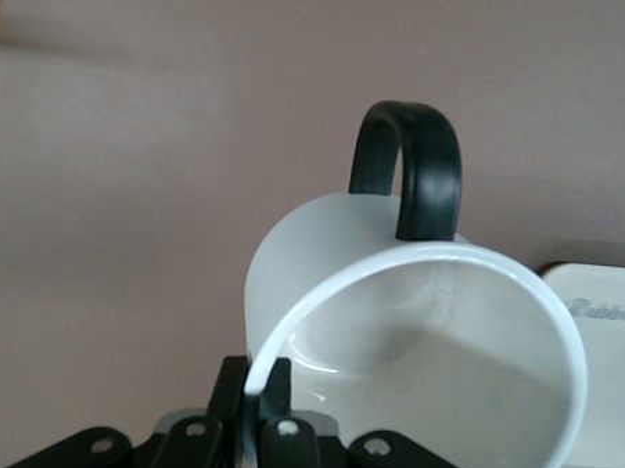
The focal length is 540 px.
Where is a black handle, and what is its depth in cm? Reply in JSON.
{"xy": [406, 164], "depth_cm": 13.5}
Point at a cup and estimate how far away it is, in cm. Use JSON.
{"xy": [423, 352], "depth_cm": 21.6}
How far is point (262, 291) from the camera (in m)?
0.167
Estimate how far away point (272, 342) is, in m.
0.137
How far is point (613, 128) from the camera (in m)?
0.486
